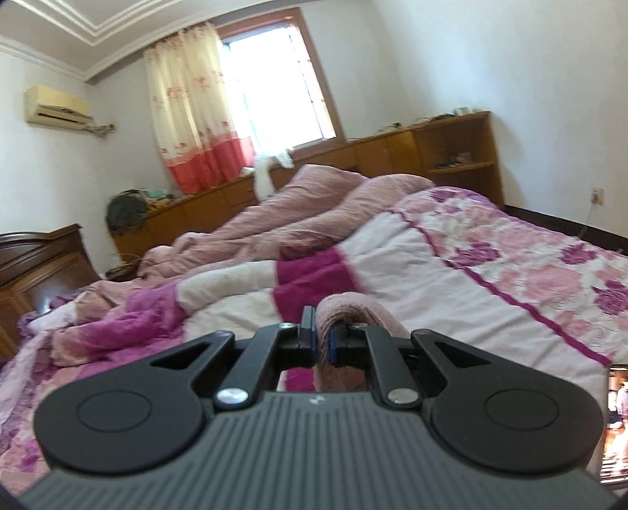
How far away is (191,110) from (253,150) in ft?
2.264

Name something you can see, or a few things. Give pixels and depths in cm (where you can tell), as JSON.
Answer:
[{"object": "rumpled pink duvet", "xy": [314, 212]}, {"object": "floral bed cover", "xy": [510, 267], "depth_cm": 45.5}, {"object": "curtained window", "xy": [275, 79]}, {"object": "air conditioner", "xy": [57, 106]}]

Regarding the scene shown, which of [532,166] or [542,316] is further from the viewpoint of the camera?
[532,166]

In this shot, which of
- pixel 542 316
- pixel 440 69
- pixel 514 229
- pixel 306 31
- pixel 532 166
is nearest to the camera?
pixel 542 316

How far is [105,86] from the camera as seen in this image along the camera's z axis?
2122 mm

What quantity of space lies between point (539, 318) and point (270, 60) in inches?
113.84

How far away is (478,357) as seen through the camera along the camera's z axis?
0.067m

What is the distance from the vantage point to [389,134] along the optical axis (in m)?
2.164

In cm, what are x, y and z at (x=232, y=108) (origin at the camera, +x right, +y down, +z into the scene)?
(-75.9, -117.8, 232.5)

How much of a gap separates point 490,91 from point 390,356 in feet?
6.577

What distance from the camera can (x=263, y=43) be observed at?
7.667 feet

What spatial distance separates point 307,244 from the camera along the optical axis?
78.2cm

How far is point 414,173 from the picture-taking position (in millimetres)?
2131

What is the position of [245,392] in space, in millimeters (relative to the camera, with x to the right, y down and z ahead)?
(-16, 33, 57)

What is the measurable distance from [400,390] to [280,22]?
3.119m

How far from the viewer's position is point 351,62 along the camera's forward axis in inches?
96.10

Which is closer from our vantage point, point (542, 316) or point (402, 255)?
point (542, 316)

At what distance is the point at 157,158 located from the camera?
2402 millimetres
